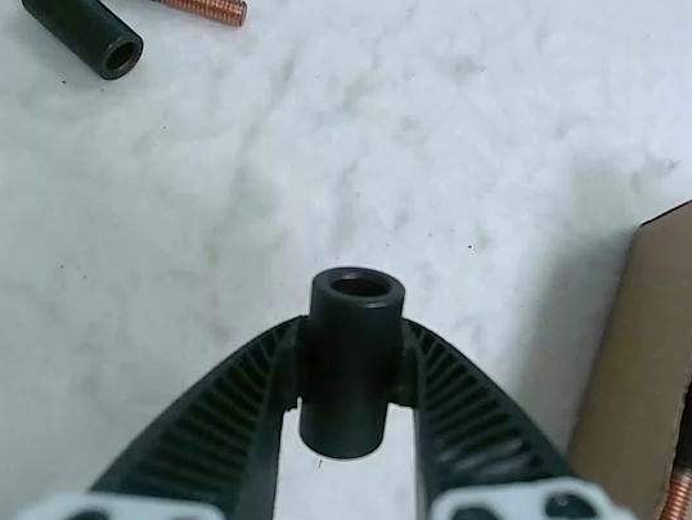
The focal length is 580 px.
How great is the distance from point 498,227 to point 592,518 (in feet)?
0.442

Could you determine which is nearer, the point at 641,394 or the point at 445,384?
the point at 445,384

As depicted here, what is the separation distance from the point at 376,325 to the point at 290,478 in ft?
0.248

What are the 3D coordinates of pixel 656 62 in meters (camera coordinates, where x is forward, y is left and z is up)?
(0.226, -0.124, 0.079)

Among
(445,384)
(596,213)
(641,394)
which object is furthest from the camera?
(596,213)

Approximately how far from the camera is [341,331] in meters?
0.119

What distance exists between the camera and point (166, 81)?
7.76 inches

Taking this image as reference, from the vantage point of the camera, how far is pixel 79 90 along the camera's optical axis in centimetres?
19.2

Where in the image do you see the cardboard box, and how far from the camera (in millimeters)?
[654,350], 161 millimeters

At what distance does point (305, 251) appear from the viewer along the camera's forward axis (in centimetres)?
18.8

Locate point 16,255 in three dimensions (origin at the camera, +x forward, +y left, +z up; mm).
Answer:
(177, 97, 1)

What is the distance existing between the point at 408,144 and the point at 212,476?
0.470 feet

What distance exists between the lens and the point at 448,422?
0.311 feet

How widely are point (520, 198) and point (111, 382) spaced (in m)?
0.144

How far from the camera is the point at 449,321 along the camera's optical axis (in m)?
0.189

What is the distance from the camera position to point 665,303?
0.543 ft

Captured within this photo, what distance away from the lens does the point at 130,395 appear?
172 millimetres

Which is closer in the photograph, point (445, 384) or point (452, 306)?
point (445, 384)
